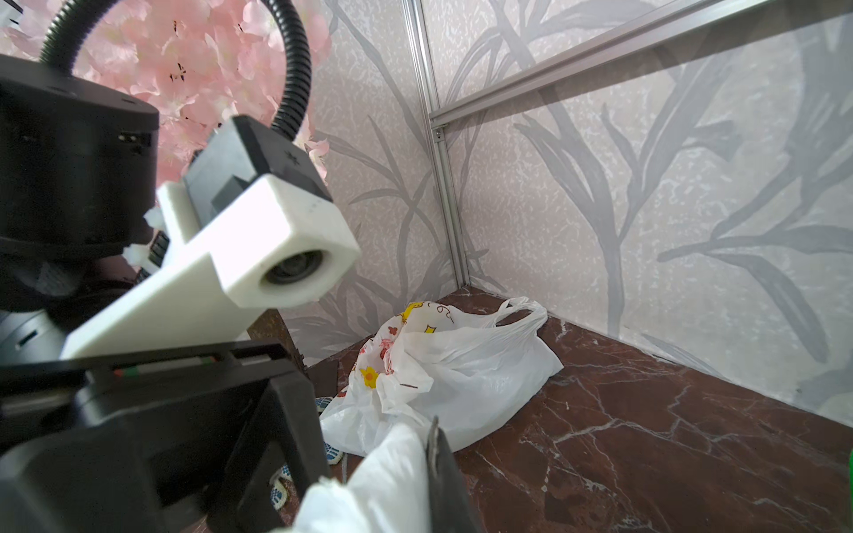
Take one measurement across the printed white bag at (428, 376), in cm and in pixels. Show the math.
Actual size ≈ 29.4 cm
Edges: (348, 381), (558, 370)
Size in pixels = √((558 - 348)² + (381 - 370)²) = 210 px
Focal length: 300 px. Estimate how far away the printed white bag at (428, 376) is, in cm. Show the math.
Distance from the camera = focal length · actual size / size in pixels = 300 · 29.4 / 210 = 42.0 cm
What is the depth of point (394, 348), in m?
0.443
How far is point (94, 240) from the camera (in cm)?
12.0
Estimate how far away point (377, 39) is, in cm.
63.9
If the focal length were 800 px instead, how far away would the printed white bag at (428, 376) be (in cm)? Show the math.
Distance from the camera = focal length · actual size / size in pixels = 800 · 29.4 / 210 = 112.0 cm
